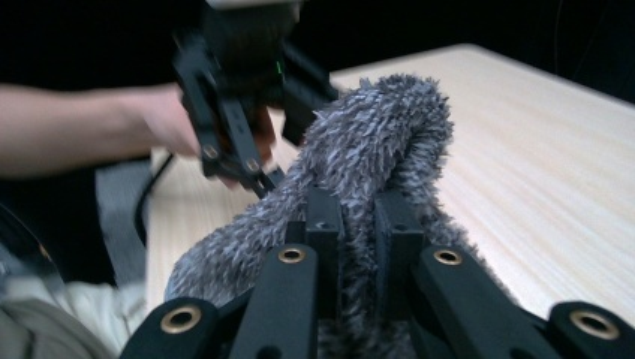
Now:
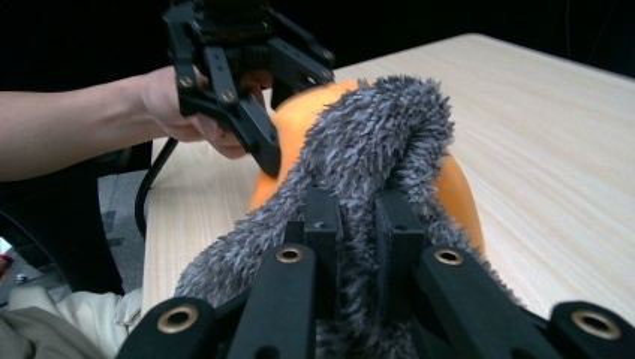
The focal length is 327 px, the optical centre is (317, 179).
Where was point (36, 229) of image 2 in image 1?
[34, 221]
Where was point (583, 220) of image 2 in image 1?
[562, 229]
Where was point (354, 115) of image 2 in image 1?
moved
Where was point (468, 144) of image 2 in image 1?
[459, 153]
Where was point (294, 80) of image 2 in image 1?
moved
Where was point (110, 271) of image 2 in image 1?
[104, 265]
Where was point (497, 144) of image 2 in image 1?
[487, 155]
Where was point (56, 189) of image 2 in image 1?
[56, 182]
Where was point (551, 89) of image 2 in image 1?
[538, 104]
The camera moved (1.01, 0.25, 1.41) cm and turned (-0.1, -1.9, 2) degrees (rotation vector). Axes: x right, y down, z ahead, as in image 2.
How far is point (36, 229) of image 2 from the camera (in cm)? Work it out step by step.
Same point in image 1: (34, 221)
Lens distortion: small
With the camera's turn undone = (34, 221) rotated by (0.1, 1.9, -2) degrees = (54, 229)
Parallax in x = 54 - 36 = 18 px
Pixels from centre = 54 - 317 = -263 px
Depth = (focal length * move right - pixels from centre * move ahead) / parallax = (327 * 1.01 - (-263) * 1.41) / 18 = (330.27 - (-370.83)) / 18 = 701.1 / 18 = 39.0 cm
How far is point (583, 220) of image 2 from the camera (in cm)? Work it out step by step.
Same point in image 1: (562, 229)
Lens distortion: small
With the camera's turn undone = (562, 229) rotated by (0.1, 1.9, -2) degrees = (581, 221)
Parallax in x = 581 - 583 = -2 px, too small to triangulate
Estimated depth ≈ 25.6 cm
